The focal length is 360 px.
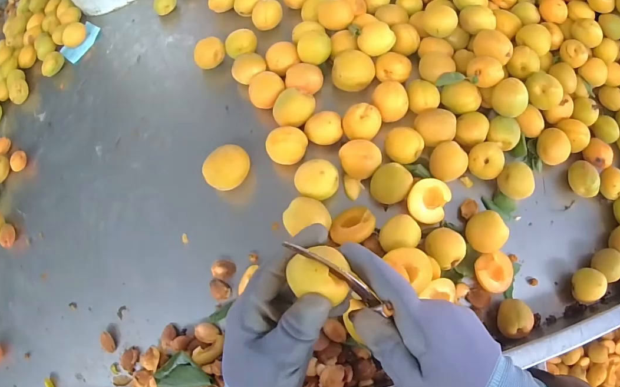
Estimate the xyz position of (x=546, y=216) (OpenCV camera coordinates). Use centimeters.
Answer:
(28.8, 2.1, 37.8)

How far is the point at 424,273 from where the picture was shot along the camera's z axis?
0.319m

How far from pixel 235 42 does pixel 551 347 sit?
0.521 m

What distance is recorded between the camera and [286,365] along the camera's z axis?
0.218 meters

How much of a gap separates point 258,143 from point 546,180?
0.367 meters

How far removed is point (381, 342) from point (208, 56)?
0.408 metres

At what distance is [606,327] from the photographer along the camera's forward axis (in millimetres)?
280

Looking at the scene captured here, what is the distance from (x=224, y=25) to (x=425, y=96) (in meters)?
0.315

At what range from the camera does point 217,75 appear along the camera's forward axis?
47.1 centimetres

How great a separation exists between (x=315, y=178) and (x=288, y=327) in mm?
181

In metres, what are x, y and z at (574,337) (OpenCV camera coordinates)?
(0.272, 0.146, 0.282)

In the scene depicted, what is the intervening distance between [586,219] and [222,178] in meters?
0.458

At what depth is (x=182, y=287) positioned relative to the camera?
0.387 metres

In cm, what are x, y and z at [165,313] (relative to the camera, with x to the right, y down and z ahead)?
(-17.1, 12.7, 37.6)

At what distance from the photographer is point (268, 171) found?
16.88 inches

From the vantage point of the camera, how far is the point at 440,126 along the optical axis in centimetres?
38.9

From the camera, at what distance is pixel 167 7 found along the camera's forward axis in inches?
19.45

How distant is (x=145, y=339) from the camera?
0.366 m
